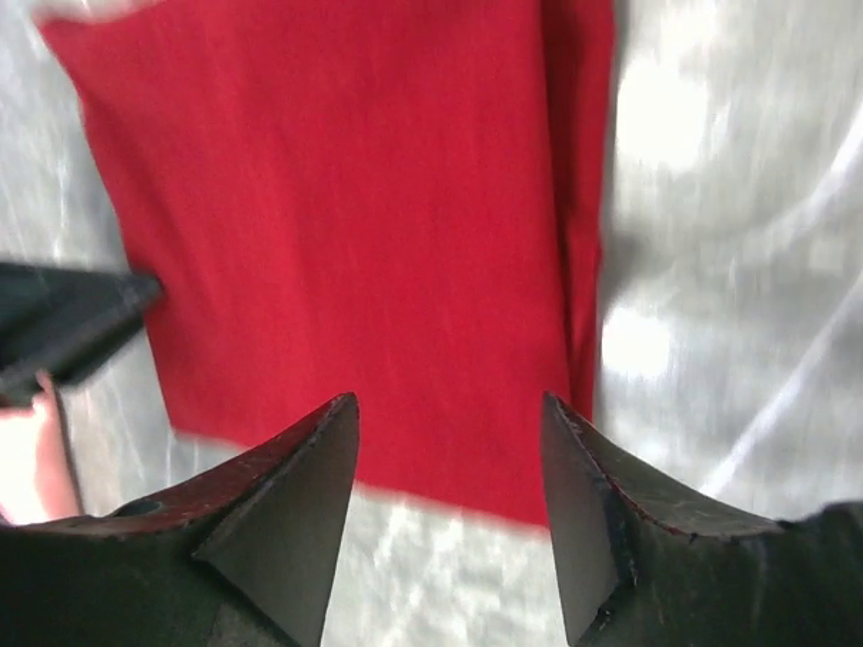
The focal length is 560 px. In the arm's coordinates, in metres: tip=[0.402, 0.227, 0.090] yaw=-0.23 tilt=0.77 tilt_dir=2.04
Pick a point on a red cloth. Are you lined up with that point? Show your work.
Red cloth: at (327, 170)
Spot straight below the gripper: (539, 349)
Offset right in the picture: about -0.090 m
Offset up in the picture: about 0.059 m
Picture right, in the arm's axes = (cos(yaw), sin(yaw)) = (cos(-0.23), sin(-0.23)) = (0.974, -0.228)
Picture up, in the arm's axes = (-sin(yaw), cos(yaw)) = (0.228, 0.974)
Move = offset right * picture right + offset up * picture up = -0.090 * (0.974, -0.228) + 0.059 * (0.228, 0.974) = (-0.074, 0.078) m
Target = tip + move = (0.402, 0.227) + (-0.074, 0.078) = (0.328, 0.305) m
Distance to move = sqrt((-0.074)^2 + 0.078^2) = 0.108 m
Lined up (within 0.02 m)? 0.108 >= 0.02, so no
